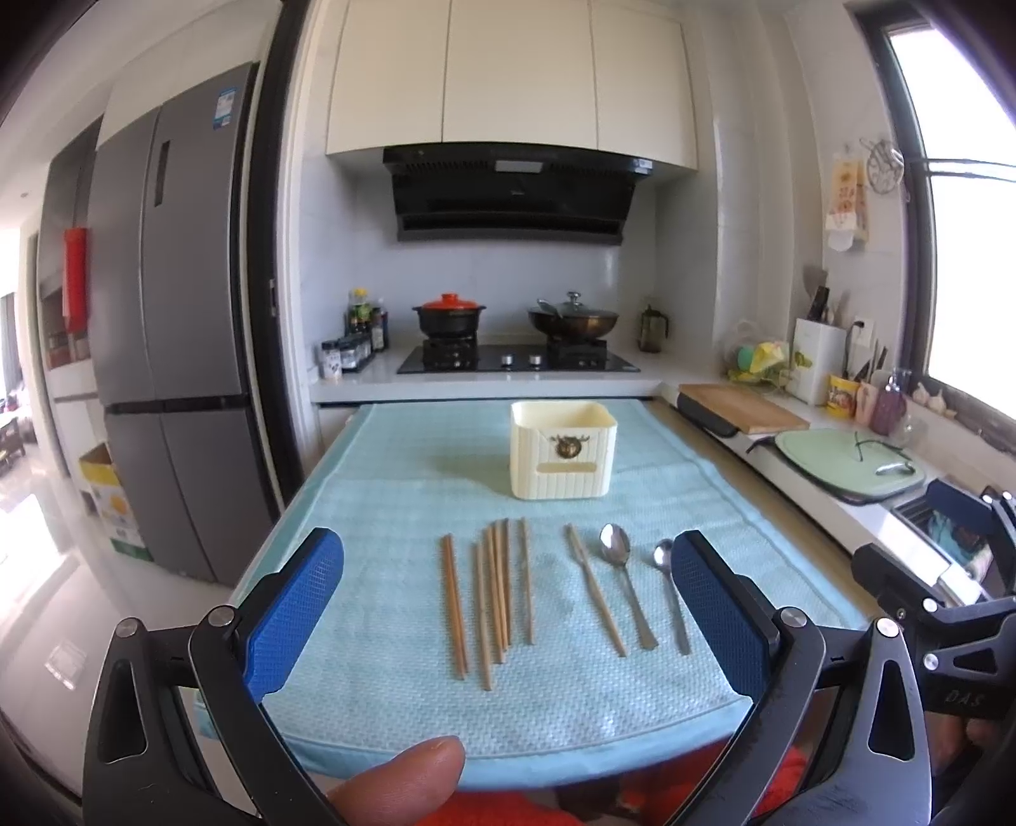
Q: Is the cream utensil holder at 562,443's width under 10 cm?
A: No.
Q: Farther one, the wooden chopstick at 573,534 or the orange lid at 449,299? Tell me briefly.
A: The orange lid is further.
Q: need distance the spoon at 615,543 to the orange lid at 449,299
Measure in cm. Tell me briefly.
A: Estimated: 101.2 cm.
Q: Give the depth of the cream utensil holder at 562,443 relative to the camera. Measure in cm. Tell me briefly.
A: I'd say 58.5 cm.
